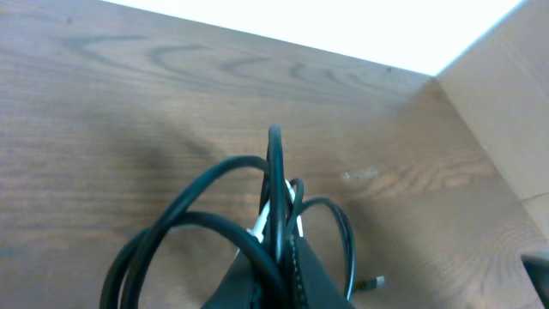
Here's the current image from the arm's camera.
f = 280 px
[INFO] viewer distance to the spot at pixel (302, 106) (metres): 0.479
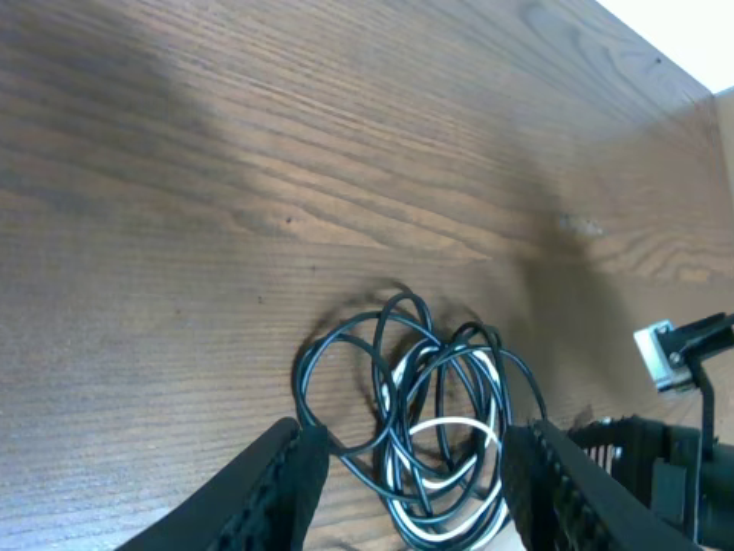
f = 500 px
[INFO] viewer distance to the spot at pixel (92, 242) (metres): 0.235
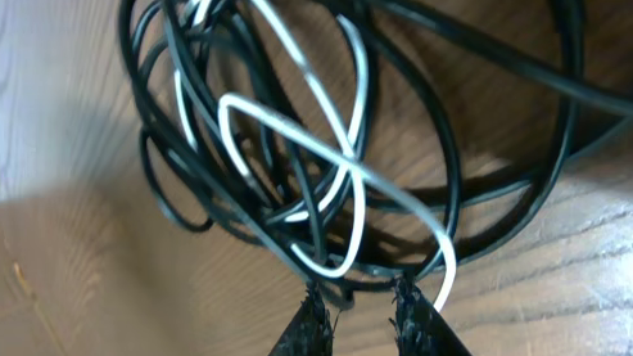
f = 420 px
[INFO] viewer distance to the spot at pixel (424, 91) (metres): 0.125
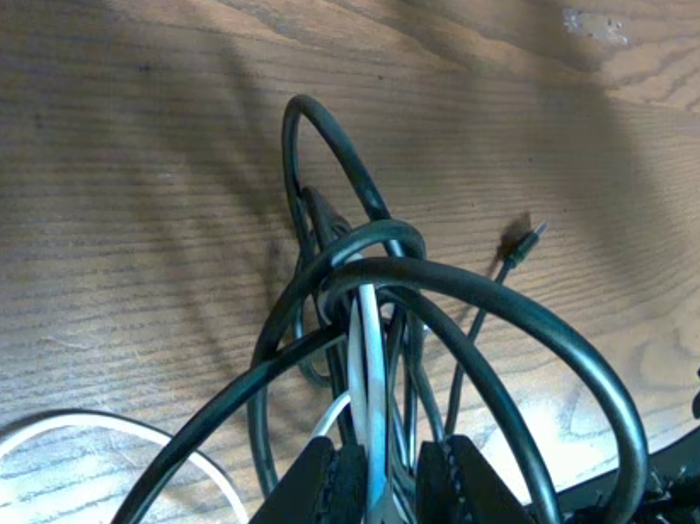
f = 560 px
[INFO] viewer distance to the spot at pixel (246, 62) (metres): 0.212
